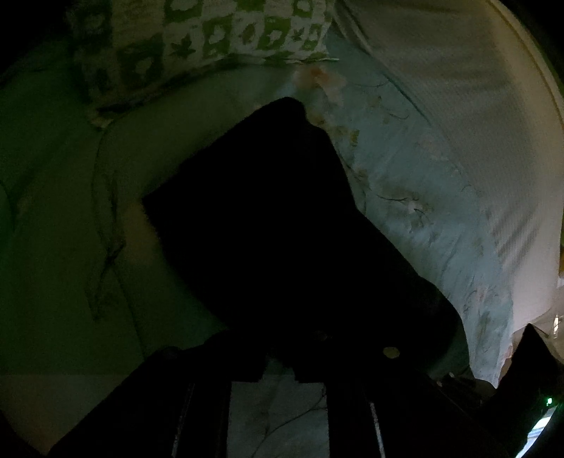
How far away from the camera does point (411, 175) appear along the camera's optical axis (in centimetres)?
26.3

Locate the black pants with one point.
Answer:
(275, 226)

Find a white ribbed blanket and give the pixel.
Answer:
(476, 116)

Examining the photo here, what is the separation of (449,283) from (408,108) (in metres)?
0.31

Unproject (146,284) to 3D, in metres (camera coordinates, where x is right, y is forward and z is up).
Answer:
(-0.094, 0.128, -0.035)

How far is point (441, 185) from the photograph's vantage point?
11.73 inches

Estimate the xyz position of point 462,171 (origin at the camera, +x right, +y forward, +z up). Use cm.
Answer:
(36.6, 30.9, 12.7)

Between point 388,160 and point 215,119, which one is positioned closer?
point 215,119

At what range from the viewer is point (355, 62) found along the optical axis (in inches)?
10.61

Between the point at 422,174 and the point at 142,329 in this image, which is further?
the point at 422,174

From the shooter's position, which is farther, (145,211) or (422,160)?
(422,160)

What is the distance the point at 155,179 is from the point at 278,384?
193mm

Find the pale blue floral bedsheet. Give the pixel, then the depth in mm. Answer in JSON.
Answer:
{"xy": [416, 197], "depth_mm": 262}

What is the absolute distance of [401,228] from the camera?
0.24 meters

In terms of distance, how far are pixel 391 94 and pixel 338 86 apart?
124mm

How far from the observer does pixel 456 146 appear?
0.30 m

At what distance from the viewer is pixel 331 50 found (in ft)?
0.85

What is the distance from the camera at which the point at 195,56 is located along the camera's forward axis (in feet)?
0.42

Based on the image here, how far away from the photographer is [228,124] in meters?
0.17

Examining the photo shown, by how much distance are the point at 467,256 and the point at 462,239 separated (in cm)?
3.2
